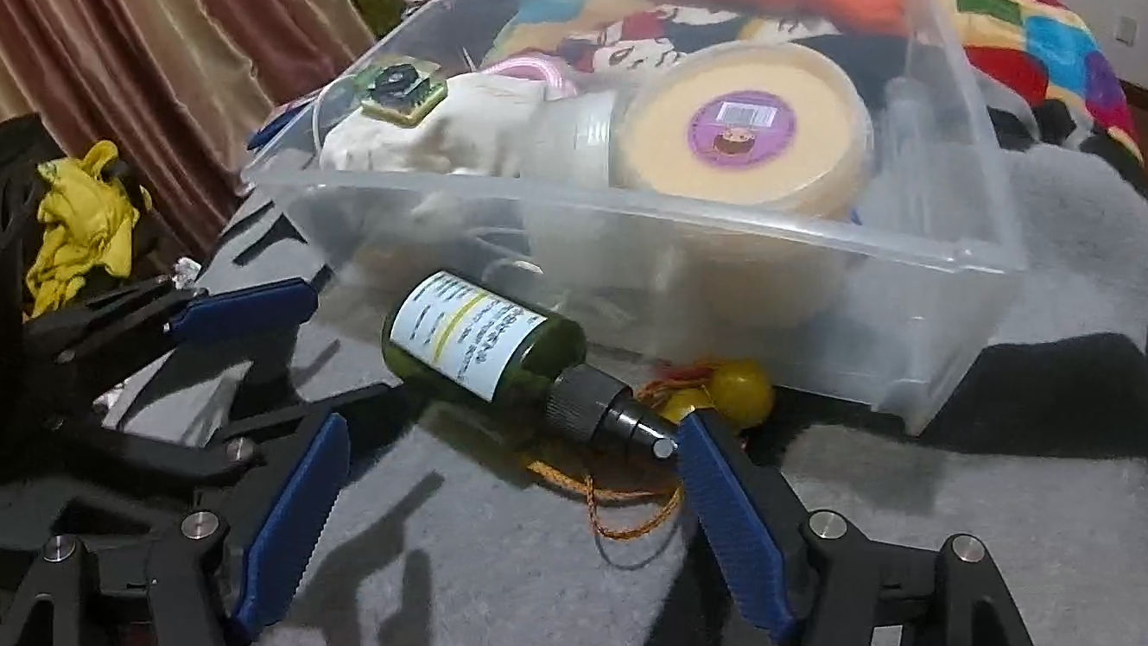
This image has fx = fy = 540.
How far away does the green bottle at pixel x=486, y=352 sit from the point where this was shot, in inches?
5.5 in
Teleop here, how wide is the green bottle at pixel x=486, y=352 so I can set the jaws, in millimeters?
29 mm
